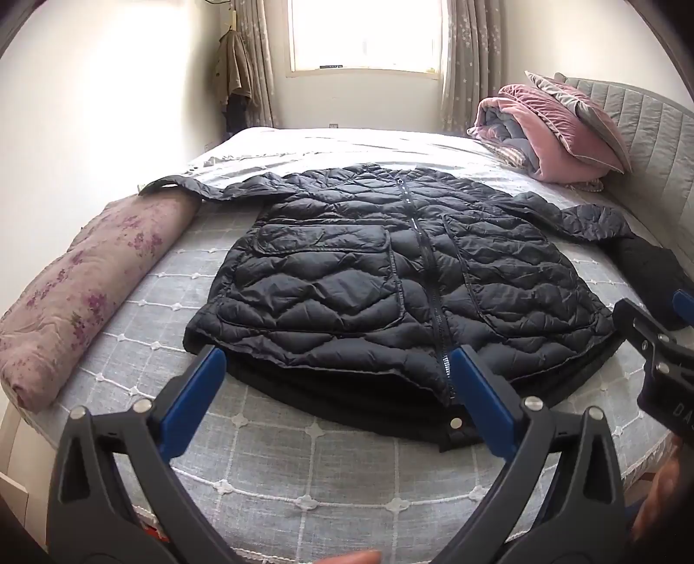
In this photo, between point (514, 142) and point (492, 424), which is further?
point (514, 142)

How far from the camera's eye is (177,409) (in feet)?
0.217

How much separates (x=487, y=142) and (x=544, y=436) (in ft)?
4.804

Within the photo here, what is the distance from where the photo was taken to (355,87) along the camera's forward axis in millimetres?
2207

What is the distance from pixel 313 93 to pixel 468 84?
1.583 m

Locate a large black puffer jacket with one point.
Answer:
[390,277]

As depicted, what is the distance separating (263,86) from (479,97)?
7.080 feet

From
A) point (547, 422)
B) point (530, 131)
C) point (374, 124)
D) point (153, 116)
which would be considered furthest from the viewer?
point (374, 124)

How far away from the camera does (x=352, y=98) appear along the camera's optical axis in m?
2.286

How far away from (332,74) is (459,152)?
2021mm

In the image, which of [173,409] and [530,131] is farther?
[530,131]

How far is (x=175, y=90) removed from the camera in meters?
1.406

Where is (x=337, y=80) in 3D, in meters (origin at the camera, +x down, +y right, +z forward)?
(-2.006, -0.022, 2.175)

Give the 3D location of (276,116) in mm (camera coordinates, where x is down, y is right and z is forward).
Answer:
(-1731, -671, 2424)

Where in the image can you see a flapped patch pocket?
(321, 243)

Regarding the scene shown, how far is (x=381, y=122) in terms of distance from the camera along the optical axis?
7.909ft

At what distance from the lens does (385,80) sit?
2129 millimetres

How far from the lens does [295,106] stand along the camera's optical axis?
2.360 m

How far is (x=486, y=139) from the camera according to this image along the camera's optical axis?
3.615 ft

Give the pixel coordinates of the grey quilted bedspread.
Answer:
(303, 469)
